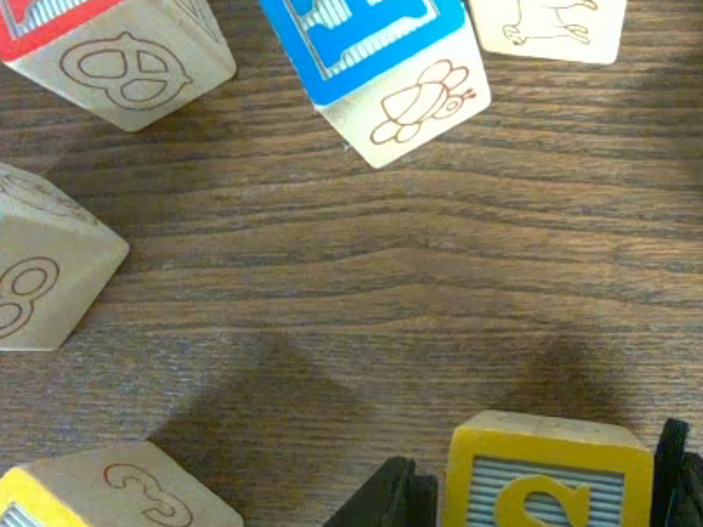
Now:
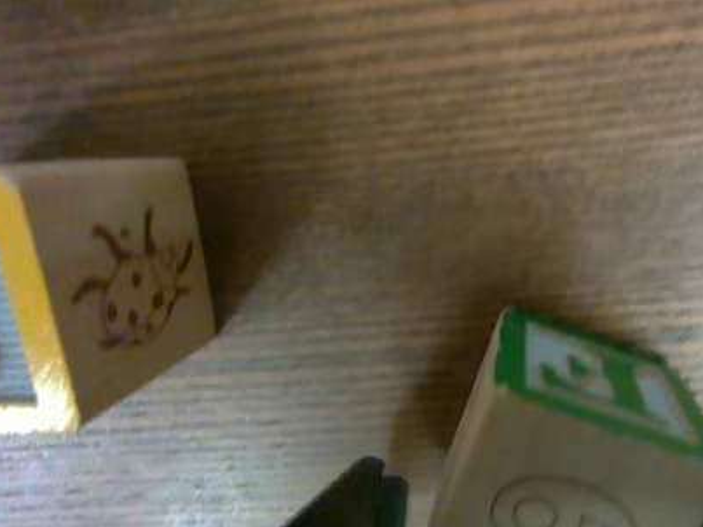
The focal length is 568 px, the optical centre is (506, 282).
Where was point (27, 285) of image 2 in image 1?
out of view
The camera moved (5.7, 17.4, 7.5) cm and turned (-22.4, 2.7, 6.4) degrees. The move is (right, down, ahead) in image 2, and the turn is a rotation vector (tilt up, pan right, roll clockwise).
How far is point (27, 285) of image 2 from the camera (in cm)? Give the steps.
Same point in image 1: out of view, so can't triangulate
Estimated depth: about 6.1 cm
